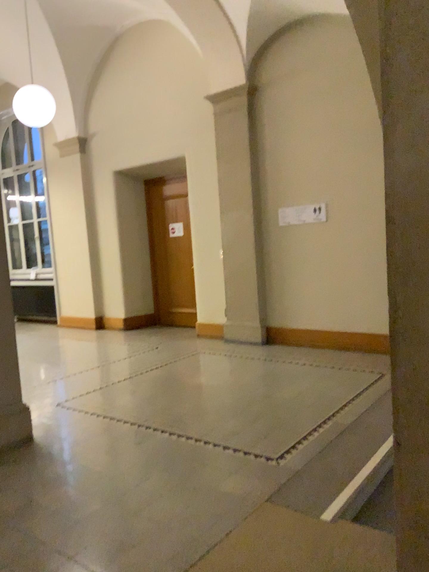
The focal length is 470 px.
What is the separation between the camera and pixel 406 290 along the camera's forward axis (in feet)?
3.89

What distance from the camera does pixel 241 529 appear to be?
7.29 feet

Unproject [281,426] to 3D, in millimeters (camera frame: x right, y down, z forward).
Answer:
(495, 1071, 3453)

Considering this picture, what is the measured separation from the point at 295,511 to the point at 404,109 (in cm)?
199

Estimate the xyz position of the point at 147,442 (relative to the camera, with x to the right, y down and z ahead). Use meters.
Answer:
(-0.46, 1.12, 3.28)

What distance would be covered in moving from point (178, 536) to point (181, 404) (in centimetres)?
178

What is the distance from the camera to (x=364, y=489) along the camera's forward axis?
2.58 metres

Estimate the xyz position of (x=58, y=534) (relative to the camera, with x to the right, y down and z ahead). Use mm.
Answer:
(-753, 1232, 2297)

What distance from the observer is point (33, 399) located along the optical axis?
425 cm

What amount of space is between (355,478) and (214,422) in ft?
4.10

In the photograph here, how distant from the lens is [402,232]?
47.0 inches

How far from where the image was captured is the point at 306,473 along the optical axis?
2.70 meters

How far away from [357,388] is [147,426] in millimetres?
1841

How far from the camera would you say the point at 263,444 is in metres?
3.16

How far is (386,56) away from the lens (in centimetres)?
124

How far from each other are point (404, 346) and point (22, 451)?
293 centimetres

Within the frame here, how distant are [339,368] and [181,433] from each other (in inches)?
85.1

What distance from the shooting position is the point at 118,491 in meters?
2.64
